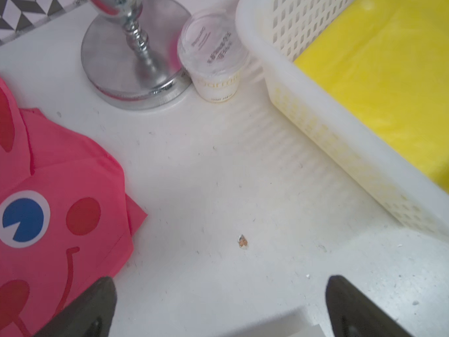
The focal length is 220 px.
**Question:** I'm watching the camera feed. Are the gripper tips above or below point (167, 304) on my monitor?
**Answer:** In the frame, the gripper tips are above point (167, 304).

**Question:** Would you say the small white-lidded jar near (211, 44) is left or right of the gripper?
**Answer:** The small white-lidded jar near (211, 44)? right.

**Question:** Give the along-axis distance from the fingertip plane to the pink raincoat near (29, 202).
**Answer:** 120mm.

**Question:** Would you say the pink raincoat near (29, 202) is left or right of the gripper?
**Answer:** Easy: left.

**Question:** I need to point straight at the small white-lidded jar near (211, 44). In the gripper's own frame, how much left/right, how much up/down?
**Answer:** Move the gripper 12mm to the right and 75mm up.

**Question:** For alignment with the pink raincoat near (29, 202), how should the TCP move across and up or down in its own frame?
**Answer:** The alignment correction needed for the pink raincoat near (29, 202) in the gripper's frame is 178mm to the left and 64mm down.

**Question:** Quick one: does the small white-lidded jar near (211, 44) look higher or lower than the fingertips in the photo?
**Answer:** The small white-lidded jar near (211, 44) is higher in the photo.

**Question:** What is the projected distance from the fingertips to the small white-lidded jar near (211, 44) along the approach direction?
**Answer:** That'd be 170mm.

